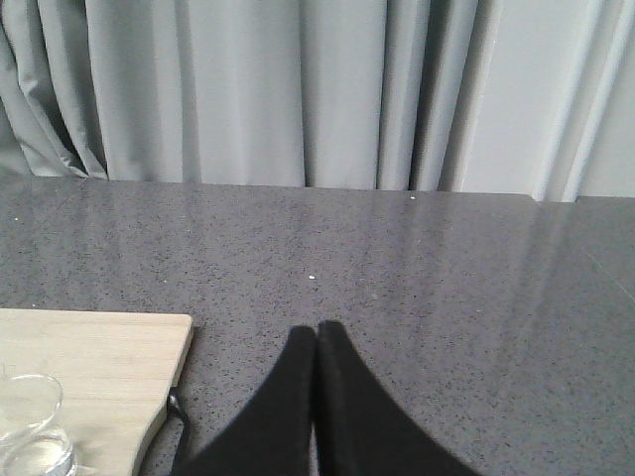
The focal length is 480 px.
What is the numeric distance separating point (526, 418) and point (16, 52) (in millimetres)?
701

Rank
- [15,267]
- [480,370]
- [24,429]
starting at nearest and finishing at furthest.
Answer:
1. [24,429]
2. [480,370]
3. [15,267]

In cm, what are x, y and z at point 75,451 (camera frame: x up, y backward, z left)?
(-14.2, -31.0, 15.5)

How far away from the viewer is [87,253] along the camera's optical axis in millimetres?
549

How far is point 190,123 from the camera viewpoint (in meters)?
0.72

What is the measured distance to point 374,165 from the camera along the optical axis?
2.414 ft

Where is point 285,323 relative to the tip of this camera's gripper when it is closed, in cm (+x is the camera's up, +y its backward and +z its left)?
(-5.9, -34.1, 3.5)

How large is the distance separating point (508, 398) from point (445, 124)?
423mm

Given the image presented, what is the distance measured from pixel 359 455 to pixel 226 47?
2.160 ft

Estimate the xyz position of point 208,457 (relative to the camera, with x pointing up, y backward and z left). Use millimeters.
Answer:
(-31, -66, 15)

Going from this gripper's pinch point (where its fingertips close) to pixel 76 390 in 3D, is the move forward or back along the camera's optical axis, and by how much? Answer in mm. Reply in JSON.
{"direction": "forward", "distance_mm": 237}

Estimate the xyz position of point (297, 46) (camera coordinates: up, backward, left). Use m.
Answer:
(0.241, -0.647, 0.032)

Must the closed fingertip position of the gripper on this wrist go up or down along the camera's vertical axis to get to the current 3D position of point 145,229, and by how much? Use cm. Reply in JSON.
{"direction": "up", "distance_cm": 2.9}

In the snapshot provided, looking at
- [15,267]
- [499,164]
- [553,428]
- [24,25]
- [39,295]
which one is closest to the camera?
[553,428]

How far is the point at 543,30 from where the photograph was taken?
2.097 ft

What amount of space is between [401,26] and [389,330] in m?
0.39

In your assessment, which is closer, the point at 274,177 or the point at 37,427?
the point at 37,427

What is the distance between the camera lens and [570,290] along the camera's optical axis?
53.4 cm

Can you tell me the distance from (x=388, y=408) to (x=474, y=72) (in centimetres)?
67.7

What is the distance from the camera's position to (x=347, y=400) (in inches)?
3.19

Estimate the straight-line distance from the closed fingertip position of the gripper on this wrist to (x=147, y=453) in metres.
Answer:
0.27

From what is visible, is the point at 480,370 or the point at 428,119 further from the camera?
the point at 428,119

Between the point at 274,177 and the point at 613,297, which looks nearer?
the point at 613,297

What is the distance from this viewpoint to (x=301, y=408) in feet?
0.26

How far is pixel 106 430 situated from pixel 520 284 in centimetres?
42.7

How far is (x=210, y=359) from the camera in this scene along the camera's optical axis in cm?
41.3

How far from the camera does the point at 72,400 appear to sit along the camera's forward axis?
0.35 m
